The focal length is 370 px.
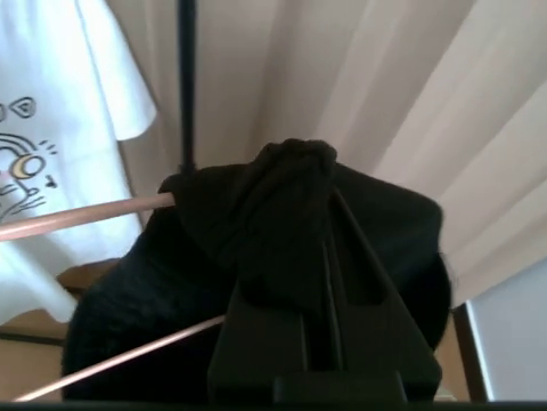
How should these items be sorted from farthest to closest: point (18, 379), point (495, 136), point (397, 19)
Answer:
point (18, 379), point (495, 136), point (397, 19)

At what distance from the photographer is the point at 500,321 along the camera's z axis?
1.02 metres

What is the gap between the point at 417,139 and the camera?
722 millimetres

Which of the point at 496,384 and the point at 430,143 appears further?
the point at 496,384

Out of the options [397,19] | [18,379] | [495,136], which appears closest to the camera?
[397,19]

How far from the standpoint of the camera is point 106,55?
1.808ft

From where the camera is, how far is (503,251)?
3.431 ft

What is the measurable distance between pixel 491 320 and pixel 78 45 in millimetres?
1191

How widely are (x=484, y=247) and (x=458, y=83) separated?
0.63 metres

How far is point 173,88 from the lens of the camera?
65.4 cm

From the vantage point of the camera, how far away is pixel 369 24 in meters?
0.52

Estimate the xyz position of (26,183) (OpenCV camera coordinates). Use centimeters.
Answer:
(-40.6, -3.7, 59.7)

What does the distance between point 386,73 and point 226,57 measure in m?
0.26

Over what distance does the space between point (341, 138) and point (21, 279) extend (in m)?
0.66

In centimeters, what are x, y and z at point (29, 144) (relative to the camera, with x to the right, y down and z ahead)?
(-37.6, -9.4, 55.7)

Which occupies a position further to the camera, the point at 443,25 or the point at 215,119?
the point at 215,119

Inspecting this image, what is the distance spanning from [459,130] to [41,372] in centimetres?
120.1

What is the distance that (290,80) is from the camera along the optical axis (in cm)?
63.5

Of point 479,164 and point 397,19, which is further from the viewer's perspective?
point 479,164

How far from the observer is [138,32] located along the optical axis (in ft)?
1.80

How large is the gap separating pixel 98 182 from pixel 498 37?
719 millimetres

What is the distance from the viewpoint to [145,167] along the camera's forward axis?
840 millimetres

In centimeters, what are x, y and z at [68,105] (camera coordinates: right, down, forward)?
(-31.7, -15.5, 56.3)
